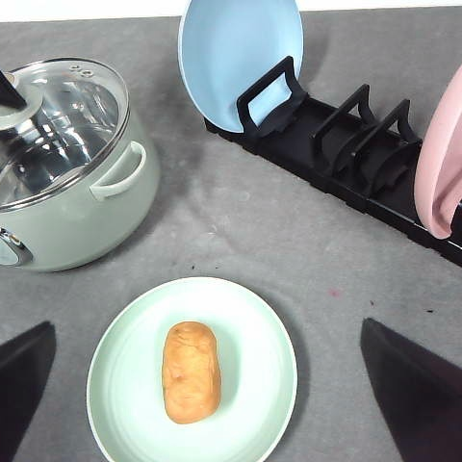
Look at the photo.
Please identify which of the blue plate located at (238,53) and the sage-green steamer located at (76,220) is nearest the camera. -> The sage-green steamer, I think.
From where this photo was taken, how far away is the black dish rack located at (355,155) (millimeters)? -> I'd estimate 460 mm.
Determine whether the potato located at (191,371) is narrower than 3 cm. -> no
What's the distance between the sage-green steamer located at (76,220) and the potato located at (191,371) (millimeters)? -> Roughly 194 mm.
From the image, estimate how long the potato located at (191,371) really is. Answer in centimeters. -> close to 8.8 cm
